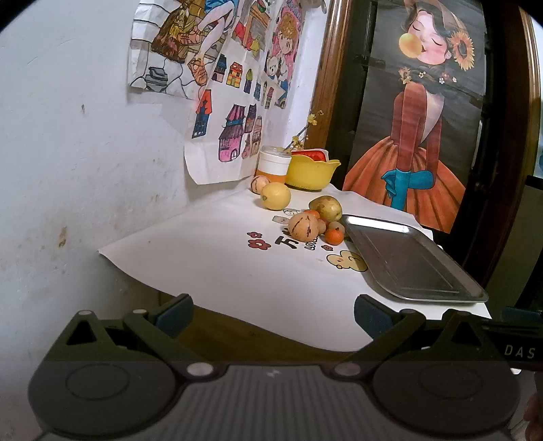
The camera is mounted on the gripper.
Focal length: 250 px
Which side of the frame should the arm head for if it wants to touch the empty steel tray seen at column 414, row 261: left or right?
right

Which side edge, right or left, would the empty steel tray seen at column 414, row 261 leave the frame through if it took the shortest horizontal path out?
right

